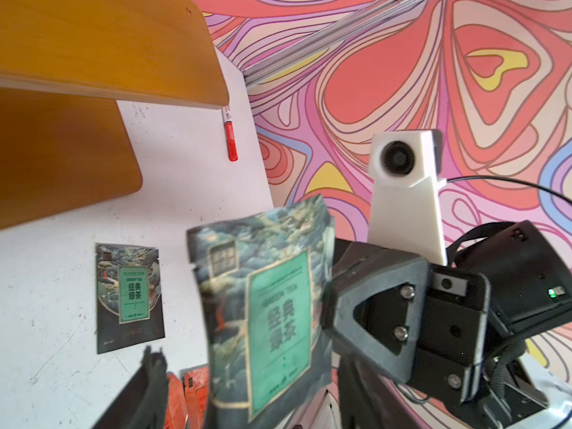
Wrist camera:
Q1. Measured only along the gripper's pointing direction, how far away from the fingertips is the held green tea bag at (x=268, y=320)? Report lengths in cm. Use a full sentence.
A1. Projected onto the approach axis, the distance from the fingertips to the held green tea bag at (x=268, y=320) comes to 1.5 centimetres.

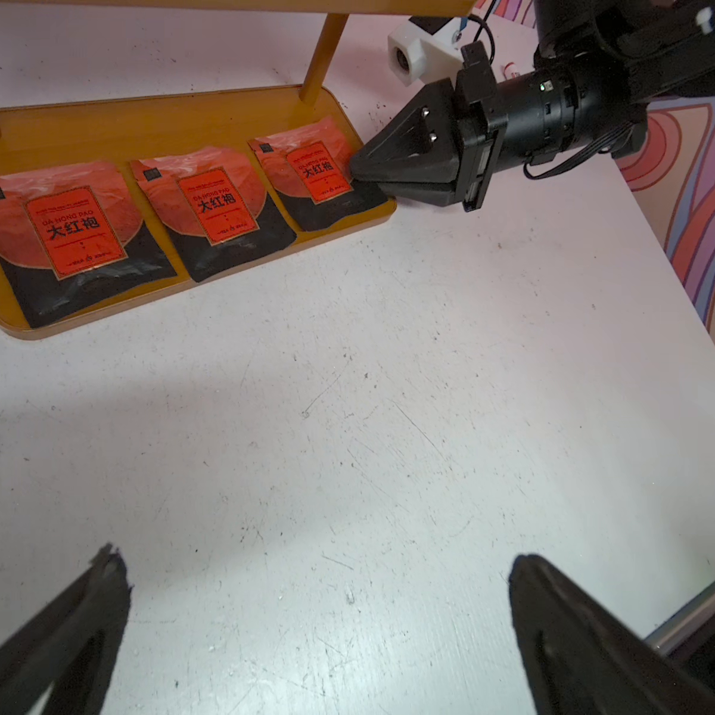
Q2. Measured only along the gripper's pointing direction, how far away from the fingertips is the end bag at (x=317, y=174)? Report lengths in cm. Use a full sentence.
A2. Projected onto the approach axis, the distance from the fingertips to the end bag at (x=317, y=174) comes to 28.1 centimetres.

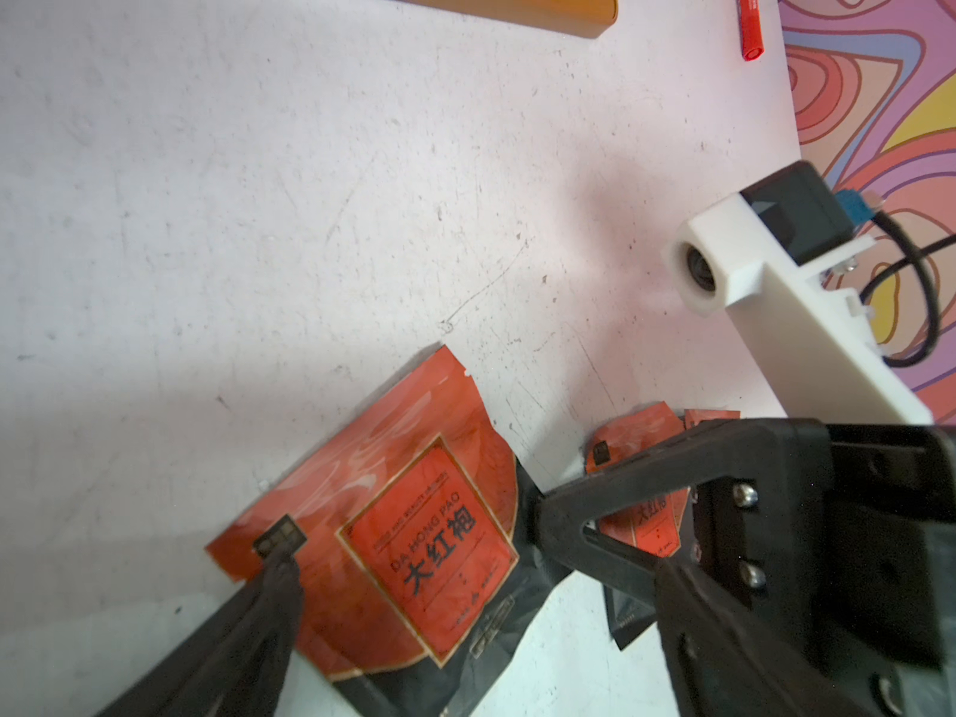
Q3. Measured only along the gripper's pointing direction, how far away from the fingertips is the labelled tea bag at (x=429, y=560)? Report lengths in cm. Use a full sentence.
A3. Projected onto the approach axis, the distance from the fingertips to the labelled tea bag at (x=429, y=560) comes to 1.6 centimetres.

